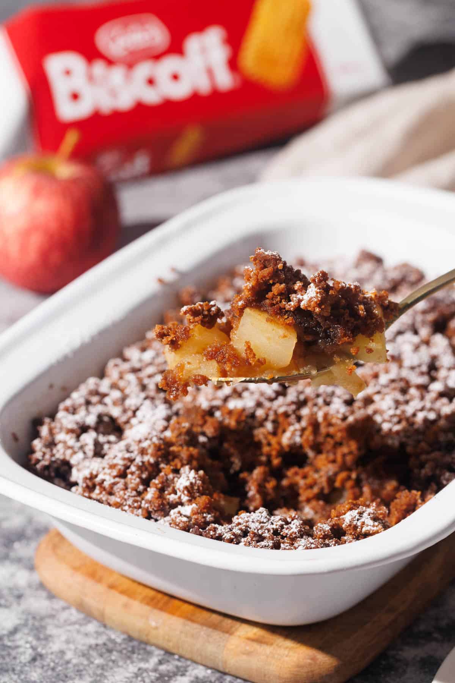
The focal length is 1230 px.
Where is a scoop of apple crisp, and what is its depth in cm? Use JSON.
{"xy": [278, 331], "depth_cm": 37.7}
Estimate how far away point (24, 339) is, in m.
0.439
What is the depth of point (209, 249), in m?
0.499
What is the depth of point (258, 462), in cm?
42.2
